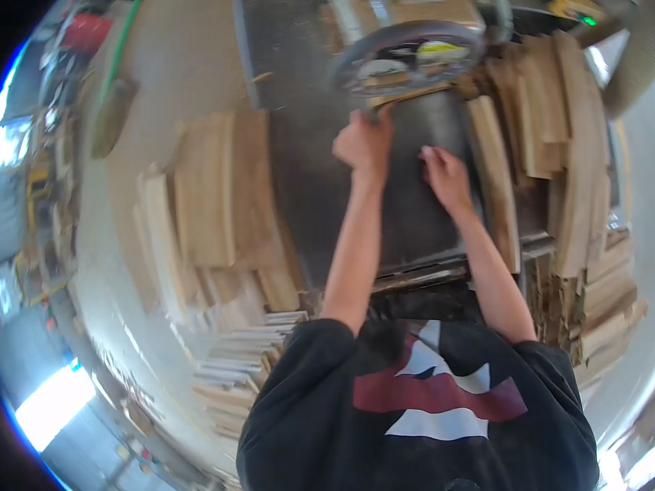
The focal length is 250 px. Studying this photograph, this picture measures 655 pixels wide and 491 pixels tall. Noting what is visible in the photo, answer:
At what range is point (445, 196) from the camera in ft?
1.279

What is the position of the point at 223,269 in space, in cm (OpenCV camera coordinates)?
(-24.7, 5.6, 55.5)

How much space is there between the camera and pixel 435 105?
411 mm

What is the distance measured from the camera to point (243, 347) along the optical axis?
1.252 m

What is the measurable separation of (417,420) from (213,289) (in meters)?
0.546

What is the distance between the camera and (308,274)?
22.52 inches

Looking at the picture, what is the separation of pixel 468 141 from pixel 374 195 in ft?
0.695

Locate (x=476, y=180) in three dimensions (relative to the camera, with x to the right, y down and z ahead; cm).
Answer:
(27.0, -11.9, 39.3)

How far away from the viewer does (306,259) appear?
0.559 meters

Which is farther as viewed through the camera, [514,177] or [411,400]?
[514,177]

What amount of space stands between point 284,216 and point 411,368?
387 millimetres

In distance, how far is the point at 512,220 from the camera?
0.379 m

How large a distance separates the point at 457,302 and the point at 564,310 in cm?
65.5

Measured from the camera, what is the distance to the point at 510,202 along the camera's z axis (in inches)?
14.55

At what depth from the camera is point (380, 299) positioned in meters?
0.546

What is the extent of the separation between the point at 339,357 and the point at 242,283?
361 mm

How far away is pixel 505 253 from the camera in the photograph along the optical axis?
396 mm

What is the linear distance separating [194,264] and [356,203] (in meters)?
0.412

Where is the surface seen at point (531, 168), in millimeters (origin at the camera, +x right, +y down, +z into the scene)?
(371, -143, 335)
